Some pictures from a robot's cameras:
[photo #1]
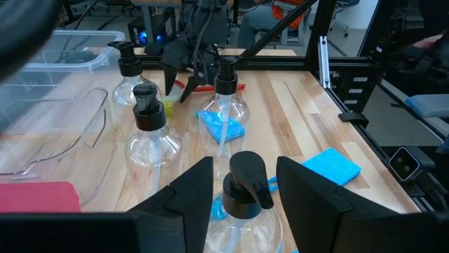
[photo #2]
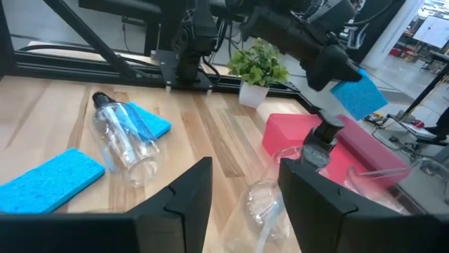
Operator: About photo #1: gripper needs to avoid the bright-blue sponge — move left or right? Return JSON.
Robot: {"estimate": "left"}
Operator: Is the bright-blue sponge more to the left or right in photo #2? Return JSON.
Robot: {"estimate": "left"}
